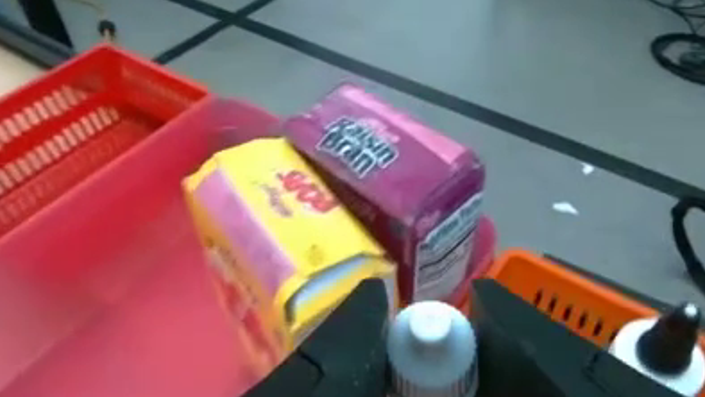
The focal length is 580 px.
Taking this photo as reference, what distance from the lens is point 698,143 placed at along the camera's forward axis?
1633 mm

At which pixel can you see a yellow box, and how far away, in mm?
(272,236), 174 mm

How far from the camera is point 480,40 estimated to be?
81.62 inches

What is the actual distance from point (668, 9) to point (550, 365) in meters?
2.500

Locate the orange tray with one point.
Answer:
[580,326]

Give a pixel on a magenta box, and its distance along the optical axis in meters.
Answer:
(392, 174), 0.197 meters

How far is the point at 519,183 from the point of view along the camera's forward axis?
5.113 feet

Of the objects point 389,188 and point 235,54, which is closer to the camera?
point 389,188

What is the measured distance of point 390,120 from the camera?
21.3cm

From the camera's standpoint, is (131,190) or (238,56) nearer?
(131,190)

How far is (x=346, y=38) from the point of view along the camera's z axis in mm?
2127

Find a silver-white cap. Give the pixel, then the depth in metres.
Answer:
(430, 362), 0.090 metres

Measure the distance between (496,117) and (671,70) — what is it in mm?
651

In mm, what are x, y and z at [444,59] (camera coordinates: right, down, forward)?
(319, -477, 1993)

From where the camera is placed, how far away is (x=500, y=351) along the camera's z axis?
82 mm

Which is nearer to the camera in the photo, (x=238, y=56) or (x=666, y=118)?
(x=666, y=118)

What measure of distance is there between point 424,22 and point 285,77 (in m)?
0.599

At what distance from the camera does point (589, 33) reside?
2.074 m

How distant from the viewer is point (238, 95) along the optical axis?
191.6 cm

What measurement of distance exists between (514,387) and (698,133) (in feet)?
6.187

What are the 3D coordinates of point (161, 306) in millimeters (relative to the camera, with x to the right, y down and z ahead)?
(-103, 59, 315)
